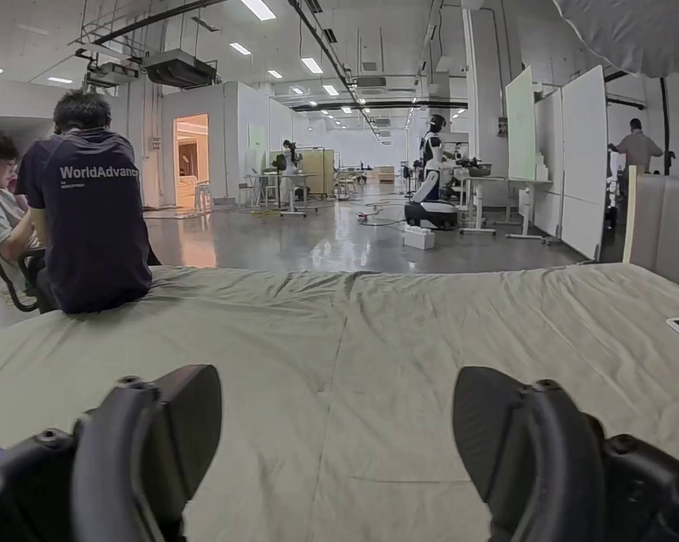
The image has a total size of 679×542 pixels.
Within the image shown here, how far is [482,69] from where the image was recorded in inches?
181.92

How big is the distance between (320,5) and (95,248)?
704.3 centimetres

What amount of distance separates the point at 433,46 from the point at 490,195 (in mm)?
3803

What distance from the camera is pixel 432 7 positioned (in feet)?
15.160

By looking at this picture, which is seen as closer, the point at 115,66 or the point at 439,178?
the point at 439,178

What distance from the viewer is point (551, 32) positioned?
14.004 ft

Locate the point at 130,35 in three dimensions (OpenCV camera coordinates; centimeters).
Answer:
(-460.6, -490.2, 461.7)

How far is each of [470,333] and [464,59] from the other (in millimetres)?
7062

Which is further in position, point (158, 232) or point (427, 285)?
point (158, 232)

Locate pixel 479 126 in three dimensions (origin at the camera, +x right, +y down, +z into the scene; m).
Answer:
(2.483, -2.471, 4.874)

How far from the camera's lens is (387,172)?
6.406 m

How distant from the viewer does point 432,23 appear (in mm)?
5055

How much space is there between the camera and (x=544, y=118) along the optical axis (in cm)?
312.6

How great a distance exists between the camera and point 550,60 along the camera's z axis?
4.539 meters

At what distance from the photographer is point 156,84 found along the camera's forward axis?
584.2 centimetres

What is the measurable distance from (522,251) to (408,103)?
4795 mm

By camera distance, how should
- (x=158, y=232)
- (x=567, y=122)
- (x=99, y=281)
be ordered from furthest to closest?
(x=158, y=232) > (x=567, y=122) > (x=99, y=281)

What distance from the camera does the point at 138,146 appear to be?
5.856 meters

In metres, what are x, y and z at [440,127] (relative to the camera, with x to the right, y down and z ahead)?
(1.343, -1.858, 3.769)

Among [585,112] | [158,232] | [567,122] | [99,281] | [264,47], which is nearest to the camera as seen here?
[99,281]

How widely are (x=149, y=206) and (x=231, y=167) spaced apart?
2155 millimetres

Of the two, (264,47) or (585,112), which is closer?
(585,112)

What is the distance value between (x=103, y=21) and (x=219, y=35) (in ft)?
8.884
